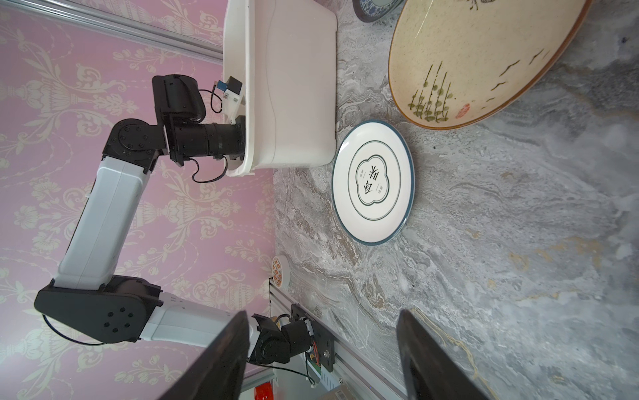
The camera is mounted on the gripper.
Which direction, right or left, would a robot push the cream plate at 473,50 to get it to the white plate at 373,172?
left

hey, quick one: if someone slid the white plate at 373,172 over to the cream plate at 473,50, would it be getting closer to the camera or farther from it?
closer

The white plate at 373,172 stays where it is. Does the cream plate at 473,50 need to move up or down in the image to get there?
down

